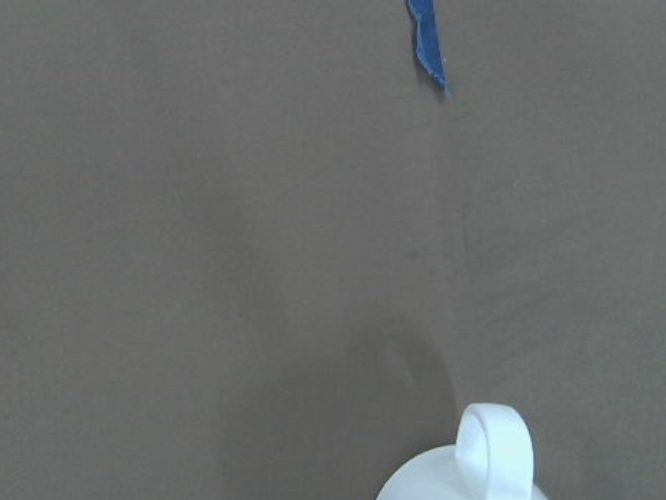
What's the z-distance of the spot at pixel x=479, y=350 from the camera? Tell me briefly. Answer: Approximately 255 mm.
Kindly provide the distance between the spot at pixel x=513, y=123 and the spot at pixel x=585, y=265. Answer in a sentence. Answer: They're about 62 mm apart.
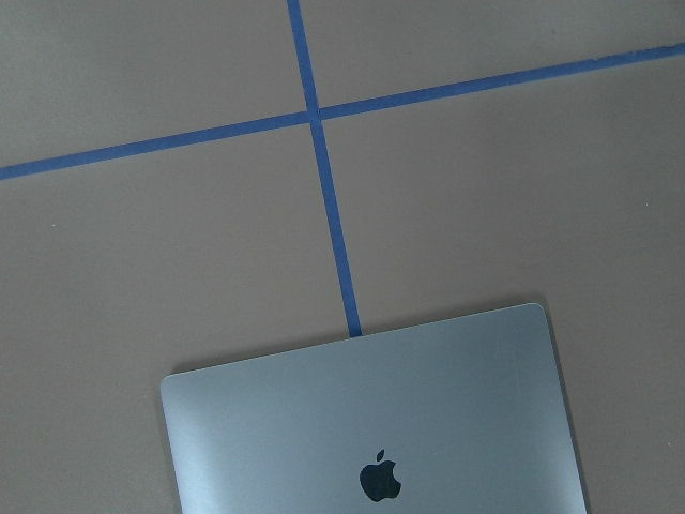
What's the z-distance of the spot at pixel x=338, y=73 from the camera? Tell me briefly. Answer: Approximately 415 mm.
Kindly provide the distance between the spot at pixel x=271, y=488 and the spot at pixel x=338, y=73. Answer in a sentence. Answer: They're about 342 mm apart.
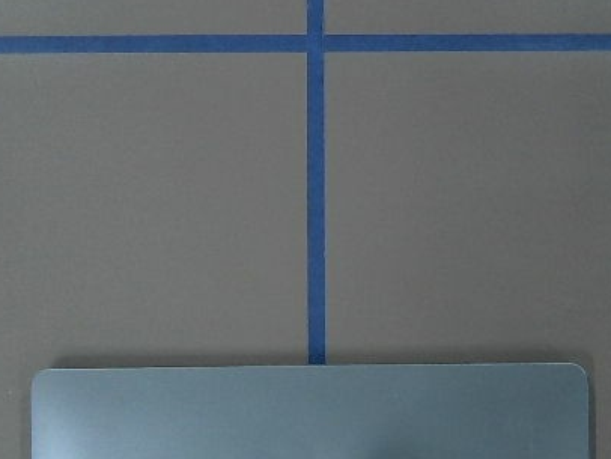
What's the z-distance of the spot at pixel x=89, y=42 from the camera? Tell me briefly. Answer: Approximately 416 mm.
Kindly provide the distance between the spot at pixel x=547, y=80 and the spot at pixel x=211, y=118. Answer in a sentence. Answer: They're about 197 mm apart.
